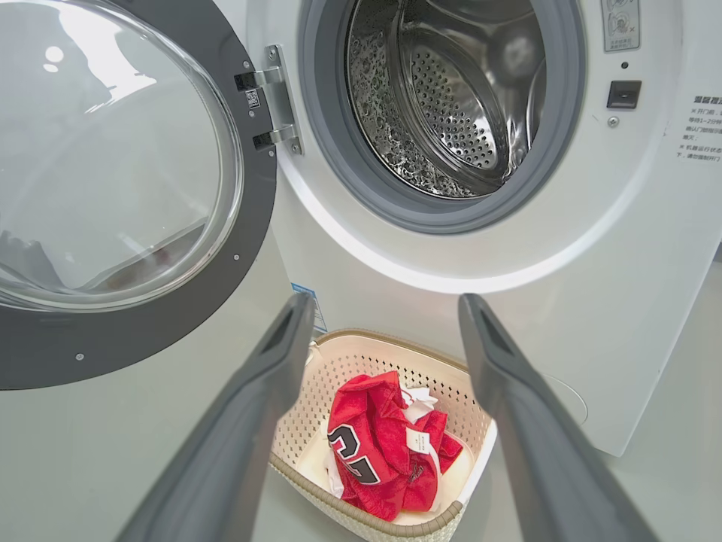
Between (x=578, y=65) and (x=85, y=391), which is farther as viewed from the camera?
(x=85, y=391)

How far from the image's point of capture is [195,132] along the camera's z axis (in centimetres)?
41.2

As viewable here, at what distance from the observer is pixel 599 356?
38.8 centimetres

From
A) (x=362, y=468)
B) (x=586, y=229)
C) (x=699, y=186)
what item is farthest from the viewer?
(x=362, y=468)

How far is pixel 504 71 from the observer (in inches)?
25.50

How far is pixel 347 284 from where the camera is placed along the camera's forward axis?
577mm

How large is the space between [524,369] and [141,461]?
69.3cm

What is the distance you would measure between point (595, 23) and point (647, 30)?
36 millimetres

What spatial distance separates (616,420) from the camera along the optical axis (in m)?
0.418

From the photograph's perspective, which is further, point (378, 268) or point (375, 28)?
point (375, 28)

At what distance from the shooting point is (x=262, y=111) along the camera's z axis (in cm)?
46.8

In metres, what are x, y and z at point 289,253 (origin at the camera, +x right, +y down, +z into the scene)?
(-0.121, -0.031, 0.626)

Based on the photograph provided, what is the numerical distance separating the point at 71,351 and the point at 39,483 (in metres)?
0.385

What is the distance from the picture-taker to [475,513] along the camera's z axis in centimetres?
44.2

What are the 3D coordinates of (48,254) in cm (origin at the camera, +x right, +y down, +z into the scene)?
(-29.2, -1.5, 34.6)

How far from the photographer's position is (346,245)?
21.32 inches

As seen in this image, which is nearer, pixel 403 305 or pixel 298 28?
pixel 298 28

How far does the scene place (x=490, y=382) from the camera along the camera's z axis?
81 mm

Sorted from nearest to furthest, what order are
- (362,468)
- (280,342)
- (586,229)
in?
(280,342) → (586,229) → (362,468)

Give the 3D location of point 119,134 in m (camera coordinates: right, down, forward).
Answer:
(-0.236, -0.134, 0.372)

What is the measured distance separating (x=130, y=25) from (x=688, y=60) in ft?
1.486

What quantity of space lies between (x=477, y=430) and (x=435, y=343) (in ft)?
0.426

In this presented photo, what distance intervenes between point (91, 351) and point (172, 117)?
0.262 meters
